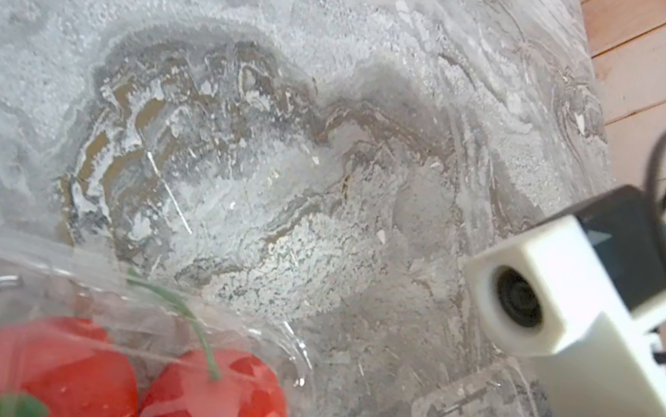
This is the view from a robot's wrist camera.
the surface at (102, 59) depth from viewpoint (inches): 6.4
distance from camera to the surface at (272, 198) (inches): 7.8
viewer distance to the surface at (112, 69) (inches): 6.5
est. distance the surface at (272, 198) to the surface at (146, 186) (inches): 2.0
estimated depth of the surface at (311, 181) (inches): 8.5
measured depth of the surface at (146, 186) (inches): 6.4
lens-to-surface at (363, 261) distance (inches): 9.0
